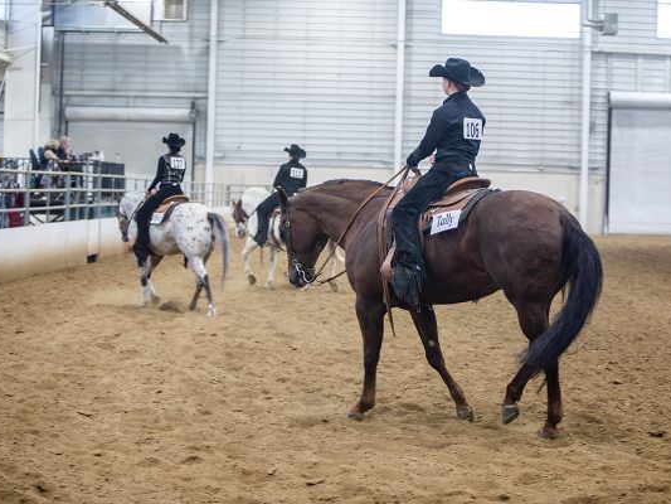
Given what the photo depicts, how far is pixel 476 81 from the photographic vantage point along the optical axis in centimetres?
635

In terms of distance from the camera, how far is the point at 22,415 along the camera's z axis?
222 inches

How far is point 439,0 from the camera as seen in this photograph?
104 feet

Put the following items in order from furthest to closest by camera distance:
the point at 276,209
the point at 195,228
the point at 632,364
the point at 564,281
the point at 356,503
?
the point at 276,209, the point at 195,228, the point at 632,364, the point at 564,281, the point at 356,503

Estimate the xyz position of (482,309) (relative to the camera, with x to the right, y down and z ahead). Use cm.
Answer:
(188, 73, 1201)

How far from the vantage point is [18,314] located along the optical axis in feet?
32.2

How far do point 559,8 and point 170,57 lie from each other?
13.3m

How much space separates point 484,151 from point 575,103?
342 centimetres

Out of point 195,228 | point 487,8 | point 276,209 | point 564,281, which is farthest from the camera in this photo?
point 487,8

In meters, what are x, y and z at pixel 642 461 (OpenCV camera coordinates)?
(1.62, 1.10, 4.96)

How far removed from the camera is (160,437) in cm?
539

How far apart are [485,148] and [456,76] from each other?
26.1 metres

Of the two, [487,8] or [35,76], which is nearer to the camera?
[35,76]

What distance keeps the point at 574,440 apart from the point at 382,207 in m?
2.13

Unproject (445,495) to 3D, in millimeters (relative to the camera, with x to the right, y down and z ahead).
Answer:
(504, 1121, 4317)

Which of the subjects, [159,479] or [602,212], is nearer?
[159,479]

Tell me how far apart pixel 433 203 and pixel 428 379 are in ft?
5.98

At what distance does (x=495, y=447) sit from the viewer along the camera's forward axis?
5323 mm

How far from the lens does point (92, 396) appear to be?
6.34 metres

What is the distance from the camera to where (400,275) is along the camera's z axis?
6.00m

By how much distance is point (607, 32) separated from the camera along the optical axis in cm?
2951

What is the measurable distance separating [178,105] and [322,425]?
26985mm

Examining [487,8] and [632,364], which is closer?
[632,364]
